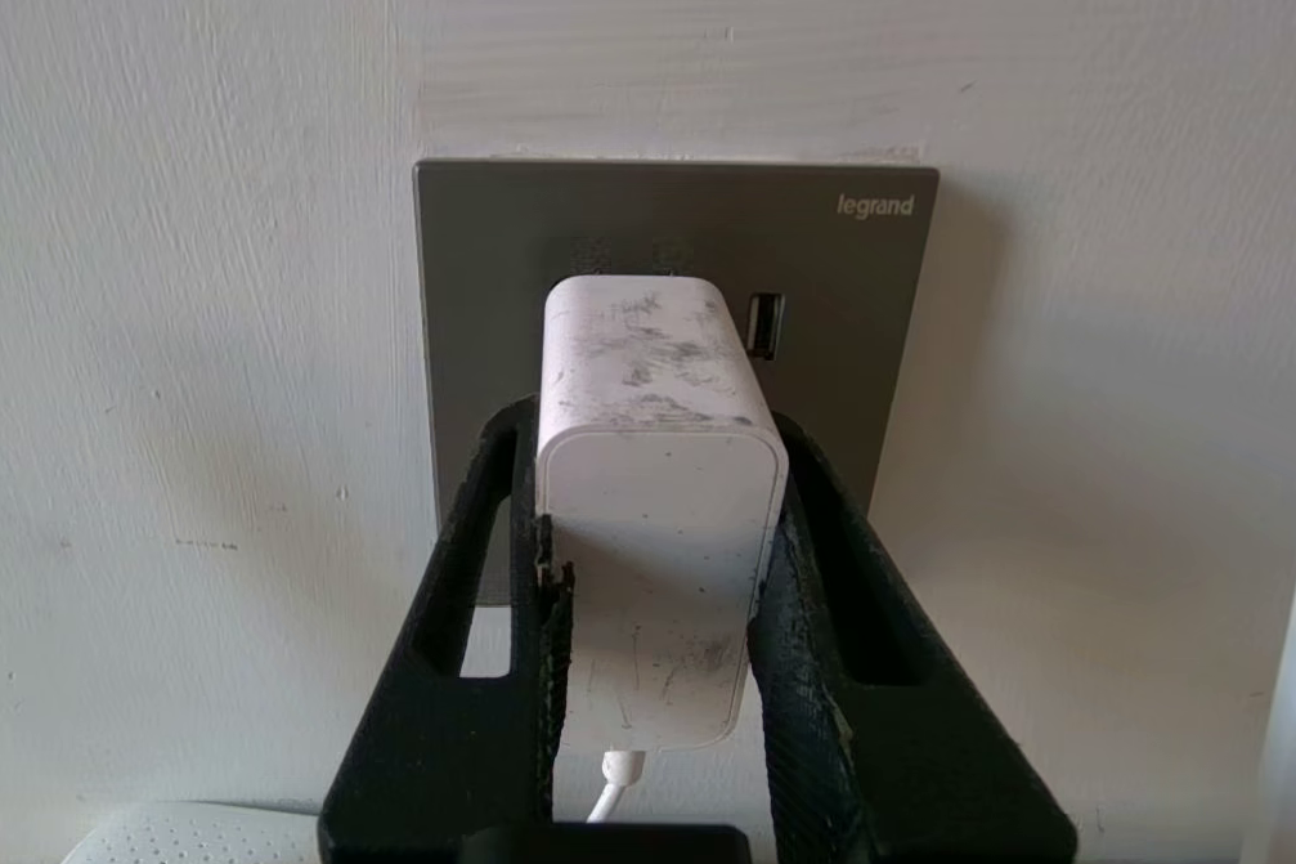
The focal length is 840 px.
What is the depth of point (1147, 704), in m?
0.203
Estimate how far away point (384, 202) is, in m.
0.152
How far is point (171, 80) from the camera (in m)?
0.144
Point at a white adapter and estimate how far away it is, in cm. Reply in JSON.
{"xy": [660, 505], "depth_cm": 10.3}
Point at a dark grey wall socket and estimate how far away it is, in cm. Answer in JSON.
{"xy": [841, 326], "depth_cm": 15.5}
